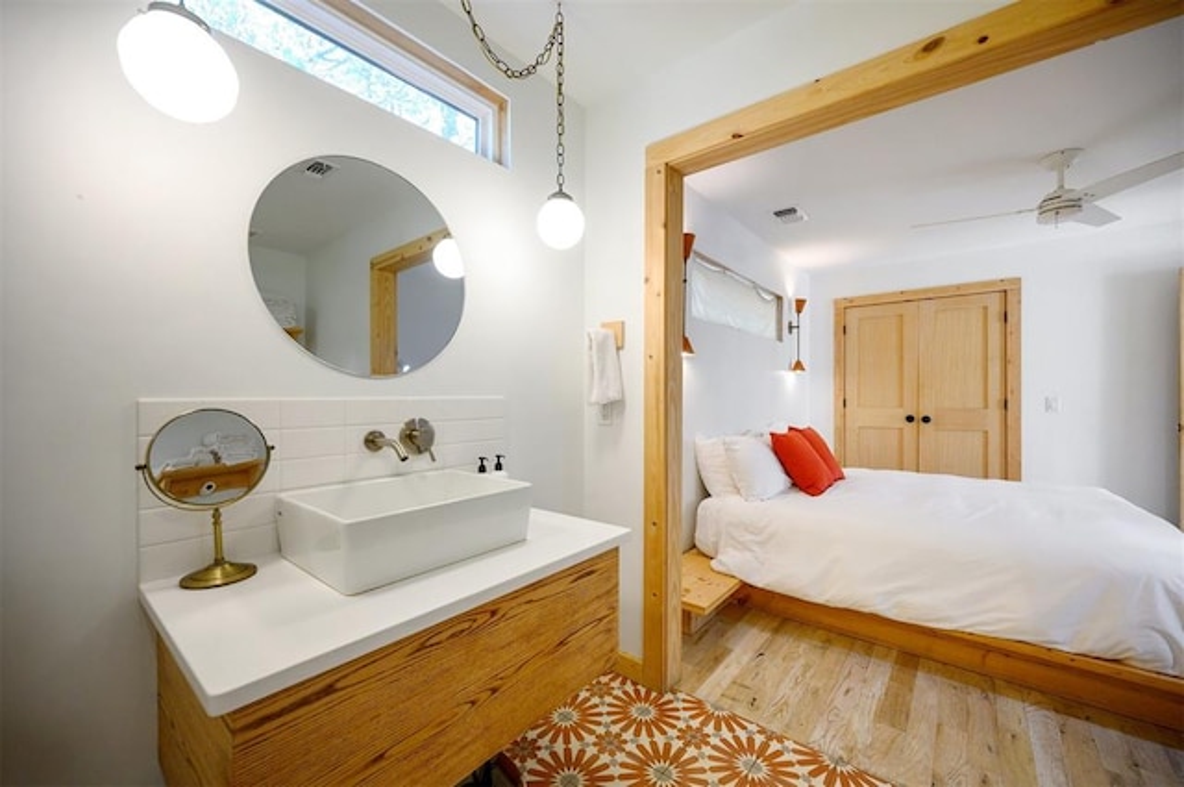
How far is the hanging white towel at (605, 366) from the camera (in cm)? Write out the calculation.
Edge pixels: (604, 328), (606, 404)
True size ~ 31.7 cm
Size in pixels = sqrt((606 - 604)**2 + (404 - 328)**2) = 76 px
Focal length ~ 450 px
Depth = focal length * true size / size in pixels = 450 * 31.7 / 76 = 187.7 cm
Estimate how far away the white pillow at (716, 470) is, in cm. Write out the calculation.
Edge pixels: (705, 437), (722, 497)
True size ~ 37.5 cm
Size in pixels = sqrt((722 - 705)**2 + (497 - 437)**2) = 62 px
Depth = focal length * true size / size in pixels = 450 * 37.5 / 62 = 272.2 cm
